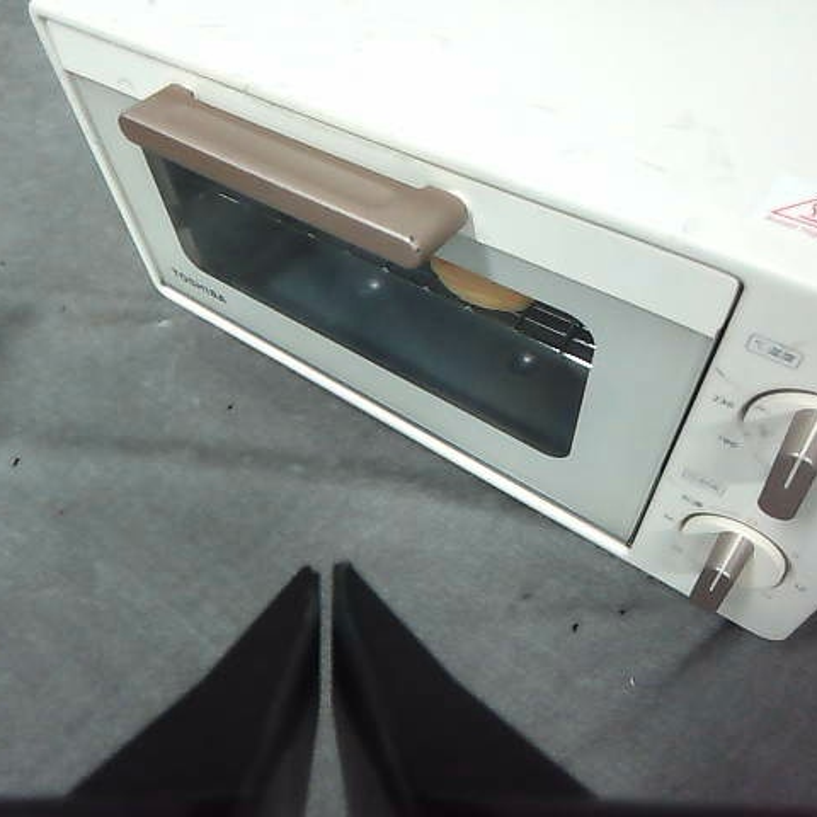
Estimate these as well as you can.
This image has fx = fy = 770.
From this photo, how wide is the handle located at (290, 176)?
1.0 in
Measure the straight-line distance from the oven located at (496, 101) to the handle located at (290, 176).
2.7 in
